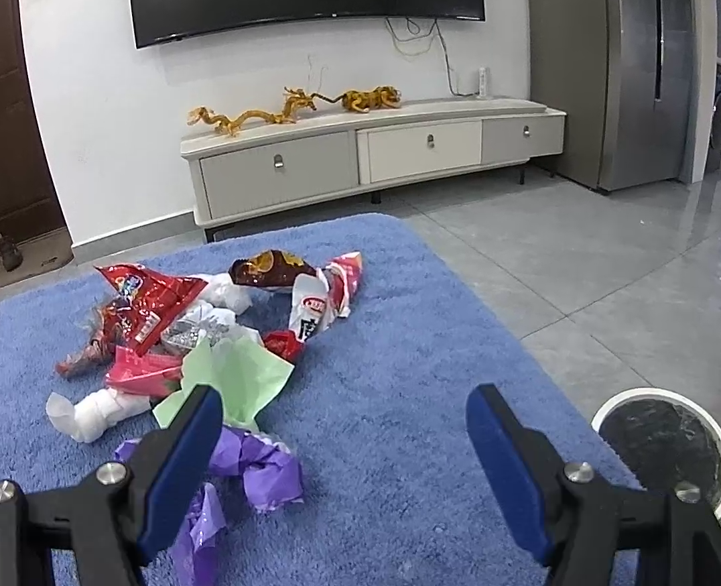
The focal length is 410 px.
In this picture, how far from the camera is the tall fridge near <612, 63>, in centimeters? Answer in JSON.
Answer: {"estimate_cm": 143.1}
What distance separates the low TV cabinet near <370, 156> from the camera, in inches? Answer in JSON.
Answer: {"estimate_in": 60.5}
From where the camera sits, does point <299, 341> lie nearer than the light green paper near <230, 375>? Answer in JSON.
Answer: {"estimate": false}
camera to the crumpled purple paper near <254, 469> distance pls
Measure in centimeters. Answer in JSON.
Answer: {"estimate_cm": 20.6}
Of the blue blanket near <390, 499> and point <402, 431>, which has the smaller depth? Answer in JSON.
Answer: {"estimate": "blue blanket near <390, 499>"}
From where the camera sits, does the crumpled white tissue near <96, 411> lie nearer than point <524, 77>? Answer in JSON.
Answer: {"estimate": true}
